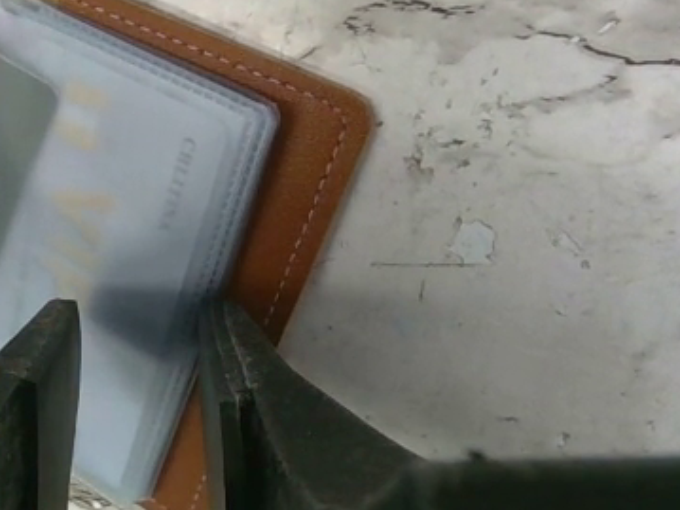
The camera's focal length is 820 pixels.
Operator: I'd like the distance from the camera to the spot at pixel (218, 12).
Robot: Estimated at 13.1 cm.
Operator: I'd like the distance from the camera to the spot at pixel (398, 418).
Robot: Estimated at 15.5 cm.
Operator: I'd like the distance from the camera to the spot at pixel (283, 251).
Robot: Estimated at 14.3 cm.
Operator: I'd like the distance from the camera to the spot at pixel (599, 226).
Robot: Estimated at 13.0 cm.
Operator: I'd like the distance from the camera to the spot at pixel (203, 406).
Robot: Estimated at 15.3 cm.
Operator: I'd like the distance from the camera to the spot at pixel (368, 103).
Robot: Estimated at 13.1 cm.
